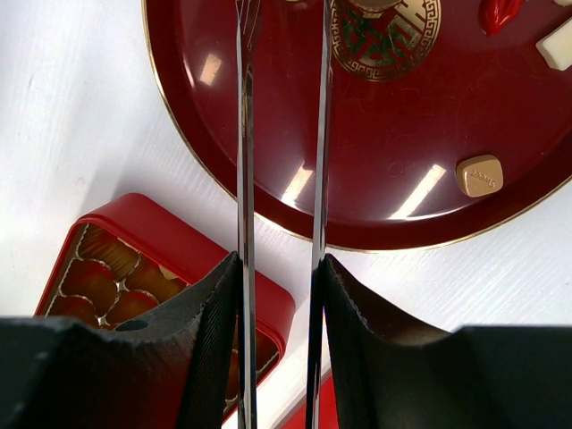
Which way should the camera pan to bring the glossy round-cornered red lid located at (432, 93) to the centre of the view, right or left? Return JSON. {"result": "right"}
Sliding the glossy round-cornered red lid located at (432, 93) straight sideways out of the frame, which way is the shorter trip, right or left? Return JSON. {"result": "right"}
